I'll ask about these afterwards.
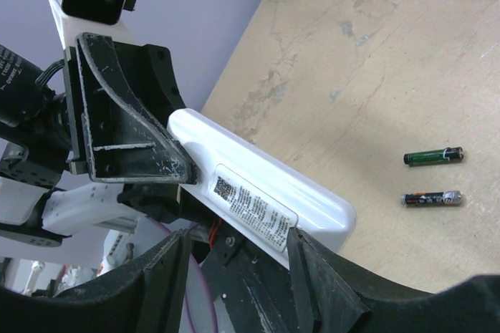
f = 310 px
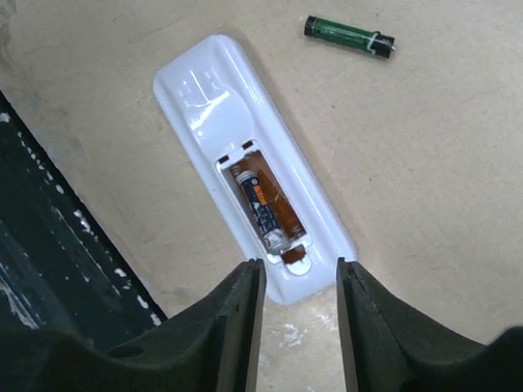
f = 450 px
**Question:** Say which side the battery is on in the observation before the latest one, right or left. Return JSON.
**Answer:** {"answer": "right"}

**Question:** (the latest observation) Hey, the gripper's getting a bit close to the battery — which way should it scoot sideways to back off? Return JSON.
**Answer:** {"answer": "left"}

